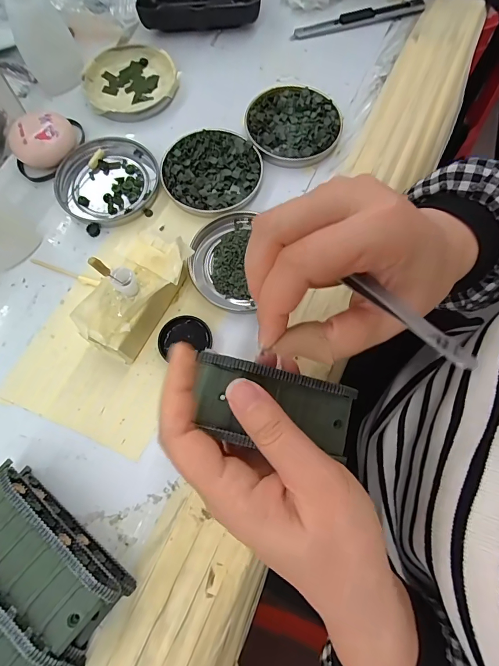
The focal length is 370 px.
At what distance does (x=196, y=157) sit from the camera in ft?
0.986

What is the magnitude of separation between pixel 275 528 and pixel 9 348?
21.8 centimetres

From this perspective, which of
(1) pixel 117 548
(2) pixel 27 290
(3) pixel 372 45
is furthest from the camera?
(3) pixel 372 45

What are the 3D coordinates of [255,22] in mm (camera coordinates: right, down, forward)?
(5, -292, 350)

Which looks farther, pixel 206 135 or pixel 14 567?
pixel 206 135

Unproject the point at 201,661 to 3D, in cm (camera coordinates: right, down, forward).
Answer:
(-2.6, 17.6, 19.8)

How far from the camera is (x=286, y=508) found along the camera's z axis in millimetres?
160

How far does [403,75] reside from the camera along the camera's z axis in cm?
32.9

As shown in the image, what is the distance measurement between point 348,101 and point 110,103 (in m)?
0.209

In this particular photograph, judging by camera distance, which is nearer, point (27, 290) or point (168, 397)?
point (168, 397)

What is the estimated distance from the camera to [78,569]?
7.34 inches

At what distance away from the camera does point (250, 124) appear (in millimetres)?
307

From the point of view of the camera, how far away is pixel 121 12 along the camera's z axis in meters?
0.325

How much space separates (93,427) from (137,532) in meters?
0.070

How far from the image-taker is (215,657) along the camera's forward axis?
201mm

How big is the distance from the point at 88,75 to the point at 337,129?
0.737ft

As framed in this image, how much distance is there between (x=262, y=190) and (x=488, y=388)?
0.208m

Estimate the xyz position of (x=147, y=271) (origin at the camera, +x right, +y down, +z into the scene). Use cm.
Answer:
(-6.6, -4.0, 23.9)

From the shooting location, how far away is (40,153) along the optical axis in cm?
29.3

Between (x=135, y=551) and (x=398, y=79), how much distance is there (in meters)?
0.419

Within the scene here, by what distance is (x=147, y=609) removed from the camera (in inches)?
8.17

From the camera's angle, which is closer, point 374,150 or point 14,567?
point 14,567

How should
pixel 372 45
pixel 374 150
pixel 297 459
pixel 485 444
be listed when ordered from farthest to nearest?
1. pixel 372 45
2. pixel 374 150
3. pixel 485 444
4. pixel 297 459
